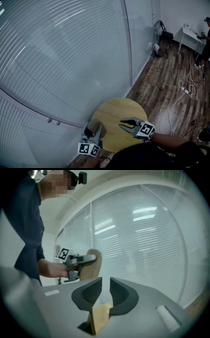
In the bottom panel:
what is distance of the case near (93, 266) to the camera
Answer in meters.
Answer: 0.196 m
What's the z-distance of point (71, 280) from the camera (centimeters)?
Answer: 17.9 cm
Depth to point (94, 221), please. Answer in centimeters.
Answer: 66.7 cm
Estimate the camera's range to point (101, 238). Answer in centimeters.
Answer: 57.9 cm
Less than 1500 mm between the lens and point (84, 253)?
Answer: yep
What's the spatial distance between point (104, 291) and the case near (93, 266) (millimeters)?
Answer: 490 mm
